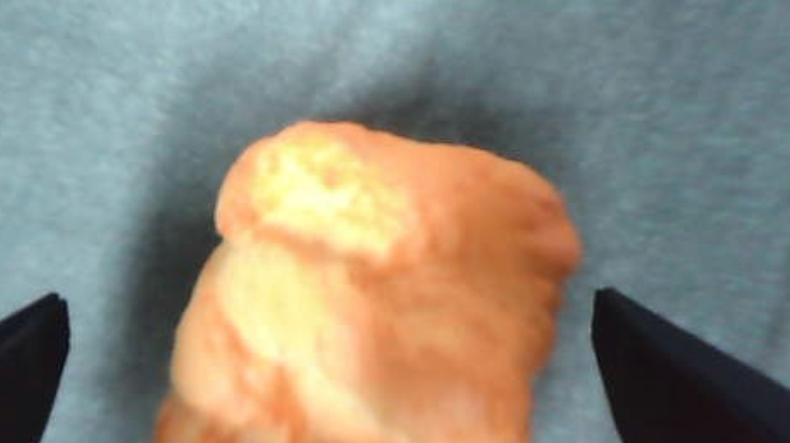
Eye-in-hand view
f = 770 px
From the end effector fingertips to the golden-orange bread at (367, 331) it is 2.0 cm.
